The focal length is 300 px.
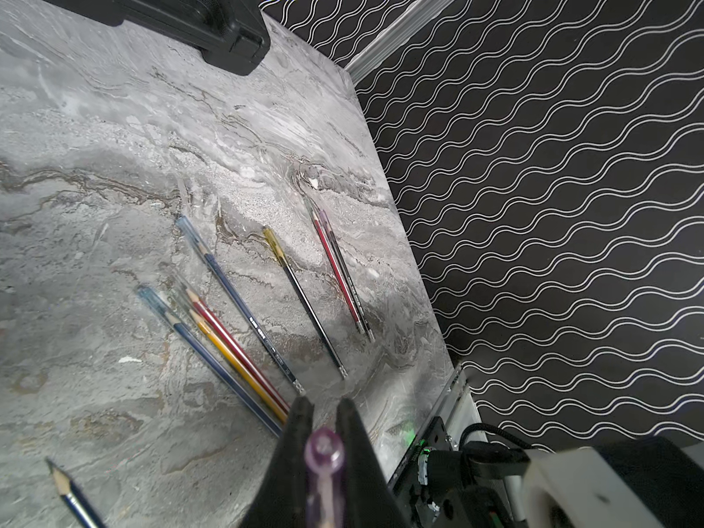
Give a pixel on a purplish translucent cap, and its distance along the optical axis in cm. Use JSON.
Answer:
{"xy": [325, 449], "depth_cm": 7.5}

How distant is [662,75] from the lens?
1.603 feet

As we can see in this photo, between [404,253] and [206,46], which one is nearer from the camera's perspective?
[206,46]

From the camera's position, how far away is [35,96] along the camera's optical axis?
0.635 feet

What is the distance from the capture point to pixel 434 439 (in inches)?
19.46

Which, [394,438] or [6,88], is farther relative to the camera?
[394,438]

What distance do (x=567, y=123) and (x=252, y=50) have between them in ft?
1.80

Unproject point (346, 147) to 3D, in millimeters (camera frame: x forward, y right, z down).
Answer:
(583, -13, -220)

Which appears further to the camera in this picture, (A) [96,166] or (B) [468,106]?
(B) [468,106]

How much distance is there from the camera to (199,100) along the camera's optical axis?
1.041 ft

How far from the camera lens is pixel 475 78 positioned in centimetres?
63.0

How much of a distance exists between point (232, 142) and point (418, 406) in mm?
468

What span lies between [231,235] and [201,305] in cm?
8.3

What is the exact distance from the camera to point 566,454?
0.13m

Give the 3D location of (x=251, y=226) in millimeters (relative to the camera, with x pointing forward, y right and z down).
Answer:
(327, -116, -41)

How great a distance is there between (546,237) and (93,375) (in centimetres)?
68.2

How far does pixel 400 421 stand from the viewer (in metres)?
0.45

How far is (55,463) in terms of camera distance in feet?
0.52
